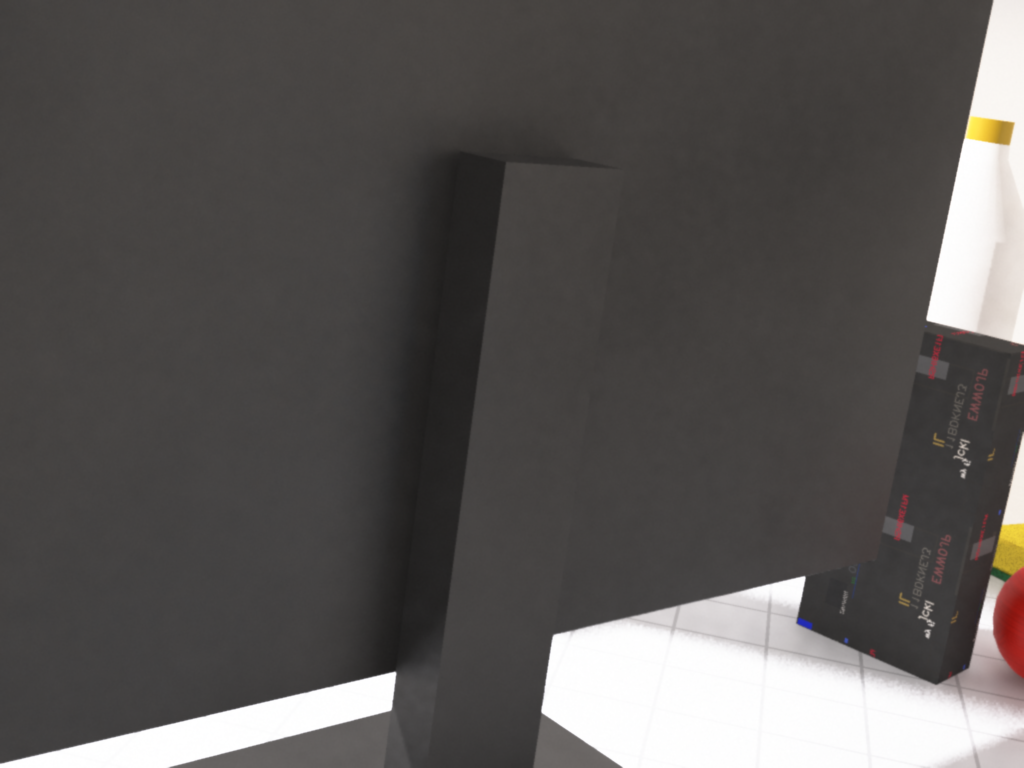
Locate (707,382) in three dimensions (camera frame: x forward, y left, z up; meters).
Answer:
(0.594, -0.084, 0.001)

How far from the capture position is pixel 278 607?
478 mm

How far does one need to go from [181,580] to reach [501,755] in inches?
6.10

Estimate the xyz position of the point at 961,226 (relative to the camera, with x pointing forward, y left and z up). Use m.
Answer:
(0.932, -0.303, 0.106)

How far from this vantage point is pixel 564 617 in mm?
576

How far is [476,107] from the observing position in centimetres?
47.5

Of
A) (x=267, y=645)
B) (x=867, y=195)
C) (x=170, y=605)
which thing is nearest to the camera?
(x=170, y=605)

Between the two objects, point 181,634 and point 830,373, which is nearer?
point 181,634

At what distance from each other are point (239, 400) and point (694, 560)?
0.840ft

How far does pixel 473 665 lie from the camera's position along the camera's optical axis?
1.673 ft

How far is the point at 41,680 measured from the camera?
0.43m

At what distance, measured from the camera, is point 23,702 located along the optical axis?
1.394 ft

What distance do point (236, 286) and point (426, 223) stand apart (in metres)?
0.07

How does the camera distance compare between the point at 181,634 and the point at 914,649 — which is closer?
the point at 181,634

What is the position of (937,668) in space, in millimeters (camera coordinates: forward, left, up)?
(780, -240, -160)

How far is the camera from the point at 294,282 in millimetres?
447

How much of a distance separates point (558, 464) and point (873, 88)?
239 mm

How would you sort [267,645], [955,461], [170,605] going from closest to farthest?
[170,605] → [267,645] → [955,461]

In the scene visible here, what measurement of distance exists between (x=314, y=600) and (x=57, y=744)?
9.7 centimetres

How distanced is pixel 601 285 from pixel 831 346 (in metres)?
0.19

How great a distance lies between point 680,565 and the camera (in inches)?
24.27

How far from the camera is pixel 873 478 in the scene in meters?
0.70
